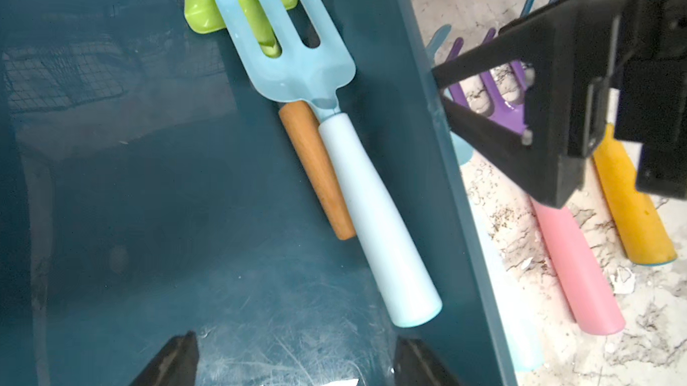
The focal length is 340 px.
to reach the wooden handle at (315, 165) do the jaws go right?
yes
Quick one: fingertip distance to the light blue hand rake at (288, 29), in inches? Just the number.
6.1
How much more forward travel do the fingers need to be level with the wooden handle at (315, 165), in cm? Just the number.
10.5
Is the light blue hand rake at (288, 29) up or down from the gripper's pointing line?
up
